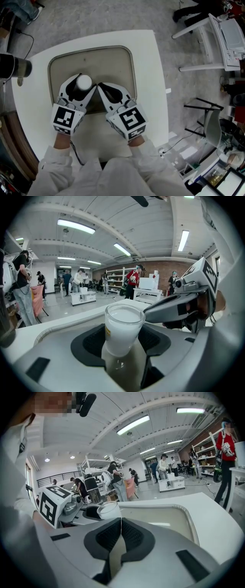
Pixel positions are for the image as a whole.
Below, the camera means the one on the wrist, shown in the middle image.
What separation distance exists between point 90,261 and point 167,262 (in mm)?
5285

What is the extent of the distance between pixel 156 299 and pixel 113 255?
4.20 m

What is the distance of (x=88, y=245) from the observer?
2.36 meters

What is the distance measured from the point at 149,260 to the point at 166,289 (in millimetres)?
2086

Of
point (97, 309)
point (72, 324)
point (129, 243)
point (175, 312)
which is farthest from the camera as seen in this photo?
point (129, 243)

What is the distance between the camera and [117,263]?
4.53m

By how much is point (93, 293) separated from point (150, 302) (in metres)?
2.16

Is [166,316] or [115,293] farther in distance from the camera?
[115,293]

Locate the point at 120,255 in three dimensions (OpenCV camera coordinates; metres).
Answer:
(-0.097, -2.746, 3.633)

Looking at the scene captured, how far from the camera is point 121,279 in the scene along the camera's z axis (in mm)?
4354

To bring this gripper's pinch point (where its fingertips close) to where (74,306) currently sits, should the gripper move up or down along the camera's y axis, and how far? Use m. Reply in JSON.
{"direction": "down", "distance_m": 0.410}

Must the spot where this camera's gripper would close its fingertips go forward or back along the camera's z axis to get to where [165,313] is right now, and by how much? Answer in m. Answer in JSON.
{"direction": "back", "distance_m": 0.034}

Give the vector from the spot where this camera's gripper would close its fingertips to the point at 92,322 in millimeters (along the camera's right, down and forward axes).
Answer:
(-95, 32, 40)

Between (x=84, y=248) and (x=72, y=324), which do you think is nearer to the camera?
(x=72, y=324)

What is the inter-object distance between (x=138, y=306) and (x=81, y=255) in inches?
201.93

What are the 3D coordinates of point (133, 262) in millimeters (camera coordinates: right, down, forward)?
(839, -2289, 3839)

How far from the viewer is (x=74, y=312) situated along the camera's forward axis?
1452 millimetres

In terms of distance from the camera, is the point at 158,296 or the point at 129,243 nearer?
the point at 158,296

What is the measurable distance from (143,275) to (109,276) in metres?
2.67

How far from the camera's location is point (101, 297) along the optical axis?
3.16m

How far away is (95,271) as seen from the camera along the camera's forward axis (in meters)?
6.07

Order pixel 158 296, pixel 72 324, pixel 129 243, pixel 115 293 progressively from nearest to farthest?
pixel 72 324 → pixel 158 296 → pixel 129 243 → pixel 115 293

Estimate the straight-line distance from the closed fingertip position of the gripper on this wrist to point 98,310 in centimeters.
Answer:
16.0

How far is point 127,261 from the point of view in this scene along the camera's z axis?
13.074 ft

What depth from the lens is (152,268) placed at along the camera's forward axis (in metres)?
3.21

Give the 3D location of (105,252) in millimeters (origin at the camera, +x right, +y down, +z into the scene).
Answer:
(-1123, -2741, 3252)

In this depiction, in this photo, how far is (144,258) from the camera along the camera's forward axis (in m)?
3.12
